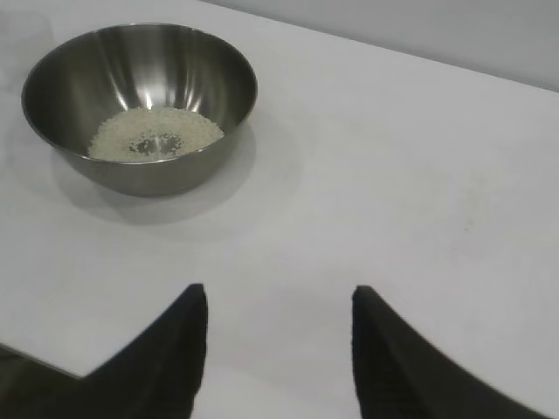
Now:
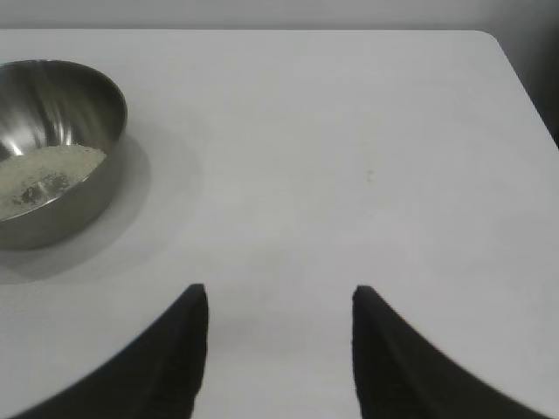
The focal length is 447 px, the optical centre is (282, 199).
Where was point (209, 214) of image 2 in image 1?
[295, 218]
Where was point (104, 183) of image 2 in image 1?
[215, 158]
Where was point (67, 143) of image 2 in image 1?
[192, 111]
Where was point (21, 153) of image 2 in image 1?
[150, 106]
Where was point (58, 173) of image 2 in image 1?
[174, 134]
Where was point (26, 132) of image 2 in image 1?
[160, 89]
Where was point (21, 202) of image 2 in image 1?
[136, 150]
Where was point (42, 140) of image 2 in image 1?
[171, 101]
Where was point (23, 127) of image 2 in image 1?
[158, 83]
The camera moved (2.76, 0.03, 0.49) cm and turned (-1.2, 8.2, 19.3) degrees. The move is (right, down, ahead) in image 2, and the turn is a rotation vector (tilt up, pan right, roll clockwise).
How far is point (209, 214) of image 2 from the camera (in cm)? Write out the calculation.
In image 1: (295, 218)
Lens distortion: small
With the camera's turn undone = (295, 218) rotated by (1.2, -8.2, -19.3) degrees = (236, 214)
Disparity in x = 236 − 209 = 27 px
Pixels from centre = 236 − 282 = -46 px
Depth = (focal length × move right − pixels from centre × move ahead) / disparity = (447 × 2.76 − (-46) × 0.49) / 27 = (1233.72 − (-22.54)) / 27 = 1256.26 / 27 = 46.5 cm
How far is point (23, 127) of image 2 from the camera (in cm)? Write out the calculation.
In image 1: (158, 83)
Lens distortion: small
With the camera's turn undone = (158, 83) rotated by (1.2, -8.2, -19.3) degrees = (50, 128)
Disparity in x = 50 − 23 = 27 px
Pixels from centre = 50 − 282 = -232 px
Depth = (focal length × move right − pixels from centre × move ahead) / disparity = (447 × 2.76 − (-232) × 0.49) / 27 = (1233.72 − (-113.68)) / 27 = 1347.4 / 27 = 49.9 cm
